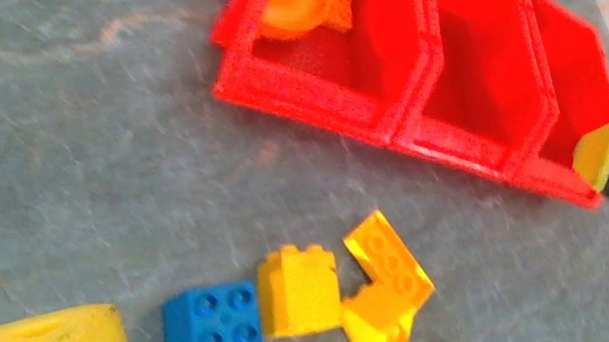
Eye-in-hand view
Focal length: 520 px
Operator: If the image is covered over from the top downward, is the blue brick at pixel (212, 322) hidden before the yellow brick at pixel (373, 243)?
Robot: no
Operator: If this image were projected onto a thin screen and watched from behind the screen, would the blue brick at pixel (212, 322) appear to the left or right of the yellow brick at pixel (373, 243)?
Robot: right
